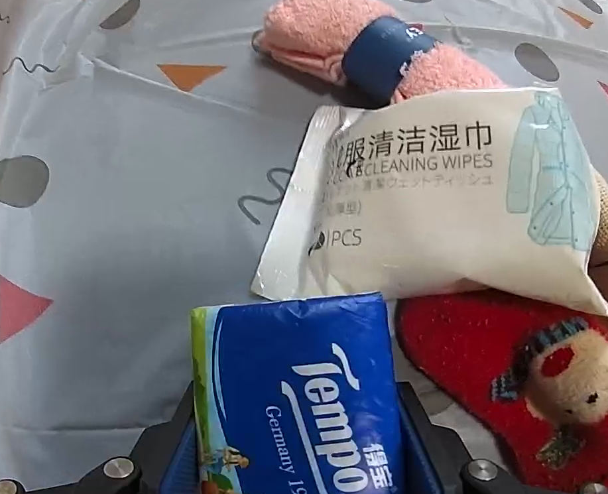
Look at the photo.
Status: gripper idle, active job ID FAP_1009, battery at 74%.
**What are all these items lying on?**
A grey patterned cloth or sheet

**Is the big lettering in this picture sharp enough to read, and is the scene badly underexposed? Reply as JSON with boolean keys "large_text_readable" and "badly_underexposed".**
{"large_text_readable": true, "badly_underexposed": false}

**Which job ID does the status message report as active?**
The active job ID is FAP_1009.

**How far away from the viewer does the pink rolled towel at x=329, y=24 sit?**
Around 0.154 meters

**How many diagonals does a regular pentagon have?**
Five diagonals

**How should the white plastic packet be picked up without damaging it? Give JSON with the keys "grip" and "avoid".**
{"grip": "gentle, across the body of the packet", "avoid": "squeezing hard or tearing the wrapper"}

